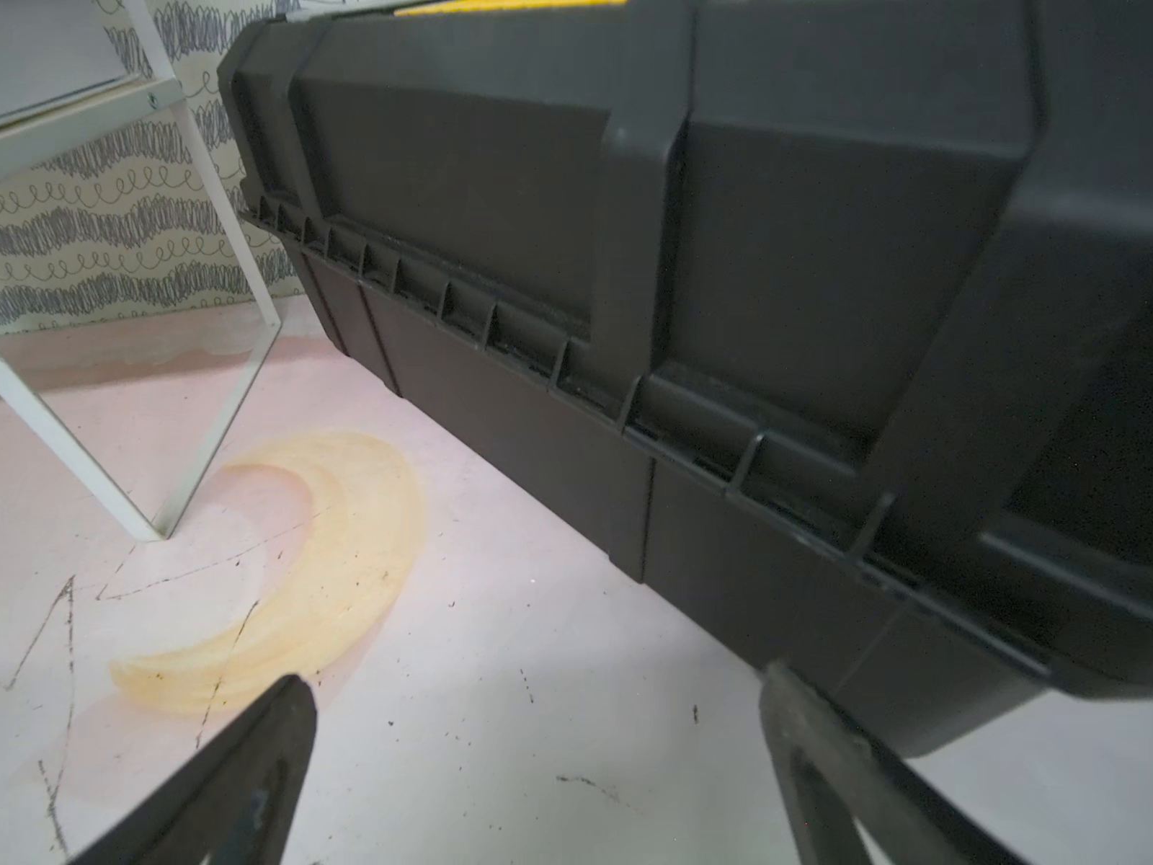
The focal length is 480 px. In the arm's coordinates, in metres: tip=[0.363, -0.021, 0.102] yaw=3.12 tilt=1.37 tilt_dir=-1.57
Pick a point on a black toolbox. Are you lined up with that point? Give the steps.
Black toolbox: pixel (671, 300)
Where the gripper would land, going straight down: (560, 837)
Error right in the picture ≈ 0.036 m
Error up in the picture ≈ 0.064 m
Picture right, in the arm's axes = (cos(yaw), sin(yaw)) = (cos(3.12), sin(3.12)) = (-1.000, 0.022)
Picture up, in the arm's axes = (-sin(yaw), cos(yaw)) = (-0.022, -1.000)
Move = error right × picture right + error up × picture up = 0.036 × (-1.000, 0.022) + 0.064 × (-0.022, -1.000) = (-0.037, -0.063) m
New position = tip + move = (0.363, -0.021) + (-0.037, -0.063) = (0.326, -0.084) m
Distance to move = √((-0.037)² + (-0.063)²) = 0.073 m
Lined up (within 0.02 m)? 0.073 ≥ 0.02, so no
